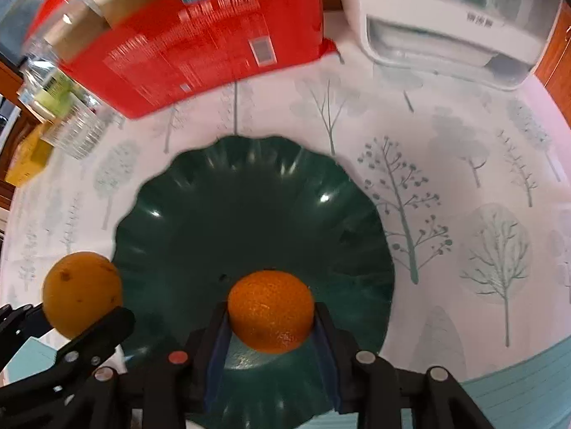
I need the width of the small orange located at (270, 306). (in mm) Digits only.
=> 36
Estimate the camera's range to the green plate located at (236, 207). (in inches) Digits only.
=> 8.2
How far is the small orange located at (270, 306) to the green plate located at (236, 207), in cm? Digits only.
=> 12.7
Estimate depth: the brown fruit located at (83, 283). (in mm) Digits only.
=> 105
